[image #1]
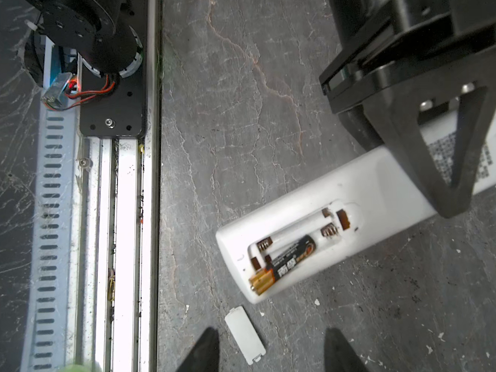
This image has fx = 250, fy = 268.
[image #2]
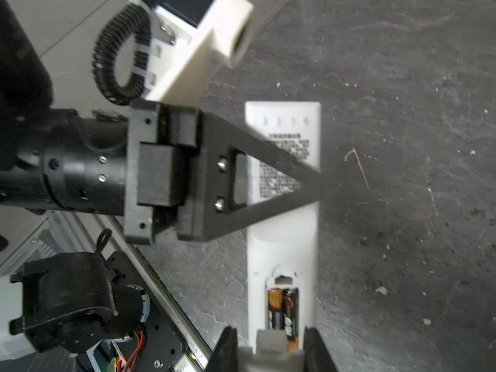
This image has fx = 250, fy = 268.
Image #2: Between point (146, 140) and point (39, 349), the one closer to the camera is point (146, 140).
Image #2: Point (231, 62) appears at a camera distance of 0.169m.
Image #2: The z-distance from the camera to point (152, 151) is 0.122m.
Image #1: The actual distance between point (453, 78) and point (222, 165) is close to 0.259m.
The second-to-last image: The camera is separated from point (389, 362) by 0.305m.
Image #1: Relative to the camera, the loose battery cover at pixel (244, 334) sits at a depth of 0.298m.
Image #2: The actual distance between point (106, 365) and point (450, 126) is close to 0.581m.
